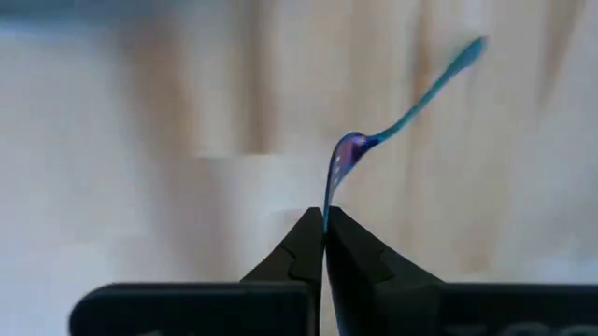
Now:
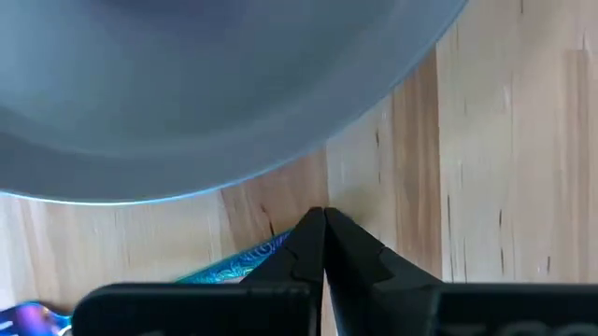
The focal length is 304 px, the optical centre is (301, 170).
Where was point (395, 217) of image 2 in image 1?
[248, 71]
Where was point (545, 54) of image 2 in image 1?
out of view
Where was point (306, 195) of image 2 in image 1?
[184, 51]
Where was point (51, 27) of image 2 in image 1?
out of view
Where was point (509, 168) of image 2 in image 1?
[325, 41]
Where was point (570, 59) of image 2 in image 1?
out of view
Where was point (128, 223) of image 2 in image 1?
[41, 66]
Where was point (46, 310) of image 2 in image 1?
out of view
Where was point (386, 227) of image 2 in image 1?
[242, 78]
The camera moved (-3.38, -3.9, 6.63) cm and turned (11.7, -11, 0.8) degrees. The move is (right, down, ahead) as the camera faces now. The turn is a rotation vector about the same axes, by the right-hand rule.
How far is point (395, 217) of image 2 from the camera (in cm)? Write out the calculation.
Same point in image 1: (248, 71)
Lens distortion: small
Corrected for the turn = (248, 71) rotated by (-11.7, 11, -0.8) degrees = (307, 138)
Parallax in x = 307 − 395 = -88 px
Pixels from centre = 307 − 301 = 6 px
Depth = (focal length × move right − pixels from centre × move ahead) / parallax = (304 × (-3.38) − 6 × 6.63) / (-88) = (-1027.52 − 39.78) / (-88) = -1067.3 / (-88) = 12.1 cm
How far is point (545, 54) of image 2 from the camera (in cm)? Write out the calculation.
Same point in image 1: out of view, so can't triangulate
Estimated depth ≈ 11.5 cm
